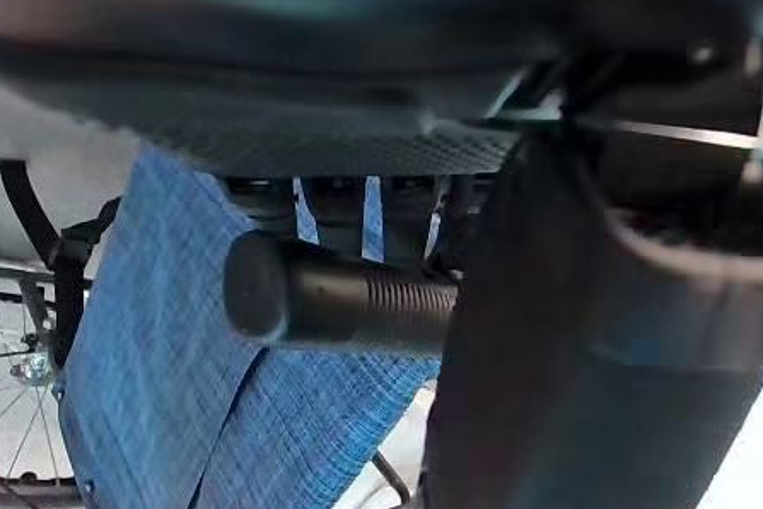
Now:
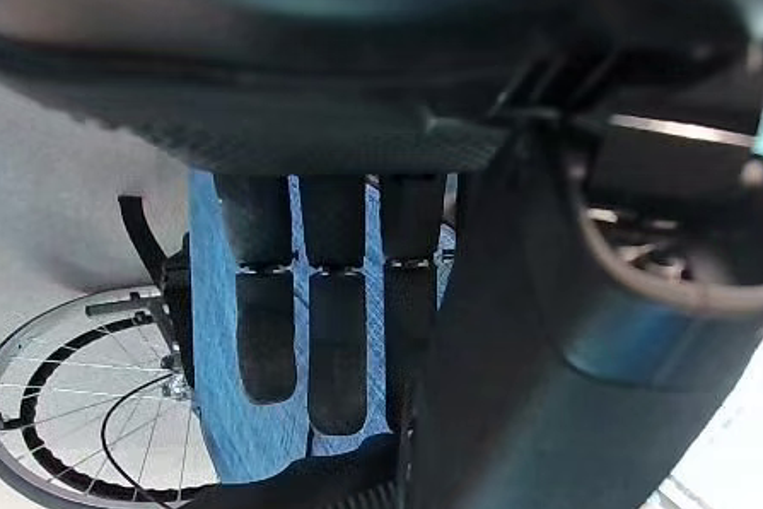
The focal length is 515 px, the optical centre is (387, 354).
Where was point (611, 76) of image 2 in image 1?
on the gripper
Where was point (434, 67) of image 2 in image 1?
on the gripper
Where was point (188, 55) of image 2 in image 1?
on the gripper
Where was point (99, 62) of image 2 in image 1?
on the gripper
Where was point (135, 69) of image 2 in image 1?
on the gripper
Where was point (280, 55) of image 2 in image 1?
on the gripper
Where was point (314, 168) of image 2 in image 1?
on the gripper
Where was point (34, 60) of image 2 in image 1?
on the gripper
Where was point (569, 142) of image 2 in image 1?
on the gripper
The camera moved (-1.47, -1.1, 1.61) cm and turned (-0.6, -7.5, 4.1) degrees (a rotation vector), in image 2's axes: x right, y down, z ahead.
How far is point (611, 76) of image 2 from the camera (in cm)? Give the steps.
In image 1: it moves with the camera, so can't triangulate
Depth ~ 4.8 cm
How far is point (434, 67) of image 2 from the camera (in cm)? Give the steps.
In image 1: it moves with the camera, so can't triangulate
Depth ~ 4.8 cm
